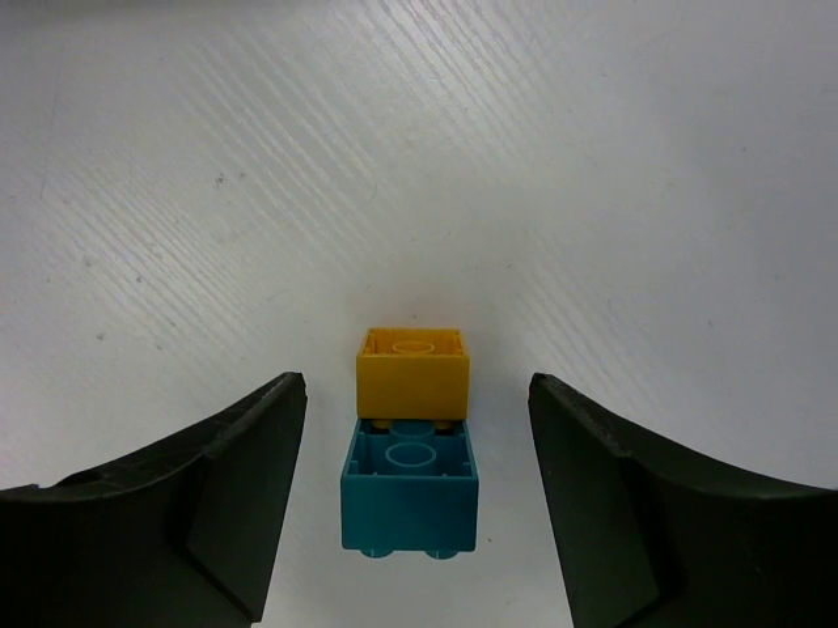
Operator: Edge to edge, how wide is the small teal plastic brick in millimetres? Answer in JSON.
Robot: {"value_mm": 31}
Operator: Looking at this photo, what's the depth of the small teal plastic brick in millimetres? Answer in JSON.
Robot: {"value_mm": 118}
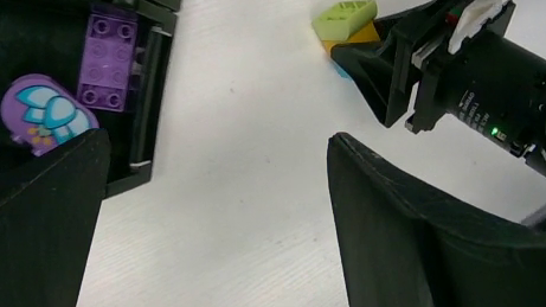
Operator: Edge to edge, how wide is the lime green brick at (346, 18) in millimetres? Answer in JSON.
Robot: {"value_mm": 48}
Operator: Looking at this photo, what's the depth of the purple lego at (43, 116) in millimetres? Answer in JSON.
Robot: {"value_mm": 291}
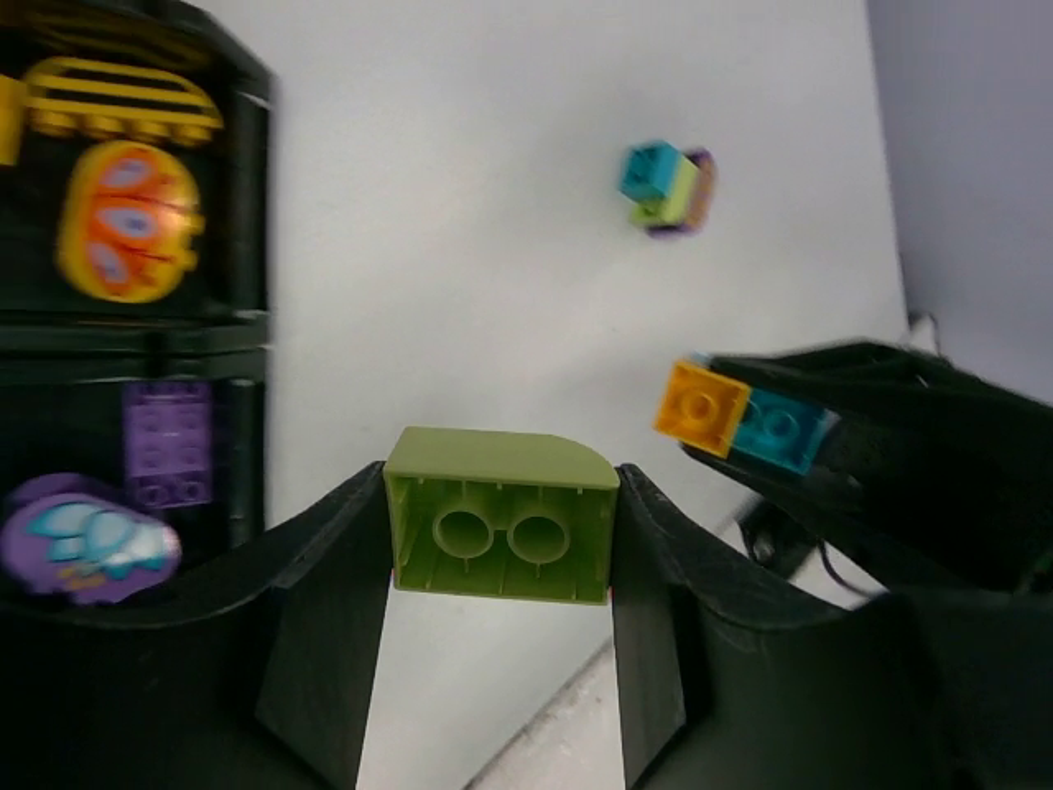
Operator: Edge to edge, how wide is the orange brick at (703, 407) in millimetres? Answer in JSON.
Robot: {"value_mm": 32}
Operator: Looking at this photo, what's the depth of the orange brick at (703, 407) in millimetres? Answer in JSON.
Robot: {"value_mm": 265}
